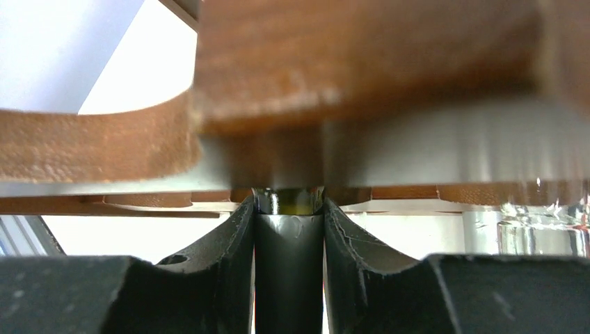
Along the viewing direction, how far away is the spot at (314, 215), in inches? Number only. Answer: 5
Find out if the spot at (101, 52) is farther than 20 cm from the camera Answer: yes
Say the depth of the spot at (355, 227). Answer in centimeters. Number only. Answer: 10
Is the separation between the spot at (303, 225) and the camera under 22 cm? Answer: yes
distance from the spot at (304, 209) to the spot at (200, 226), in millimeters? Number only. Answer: 255
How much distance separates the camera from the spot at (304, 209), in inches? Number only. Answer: 5
